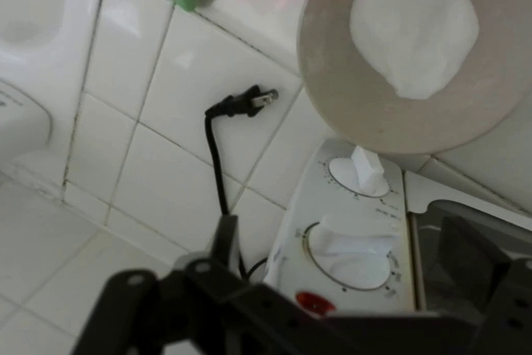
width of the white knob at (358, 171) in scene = 0.025 m
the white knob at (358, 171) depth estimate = 0.226 m
